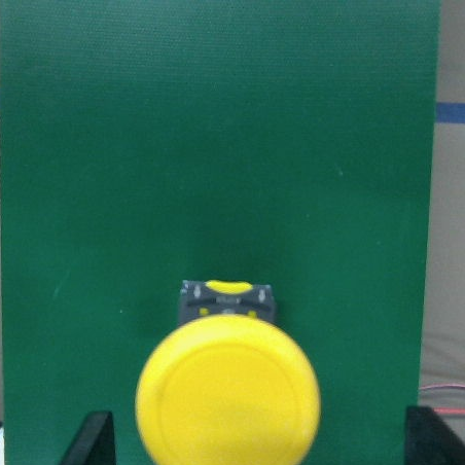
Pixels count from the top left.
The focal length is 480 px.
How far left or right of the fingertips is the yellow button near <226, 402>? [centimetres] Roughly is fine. 1 centimetre left.
